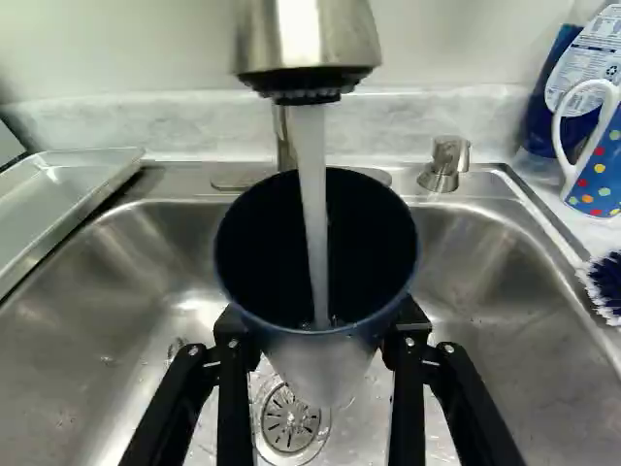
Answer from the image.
When the dark blue cup and the metal sink are compared by distance to the camera, the closer is the dark blue cup.
When the faucet and the round drain are compared by distance to the camera, the closer is the faucet.
A grasp on the small metal fixture requires a jaw opening of about forty-four millimetres.
The camera sees the small metal fixture at a depth of two hundred eighty-eight millimetres.
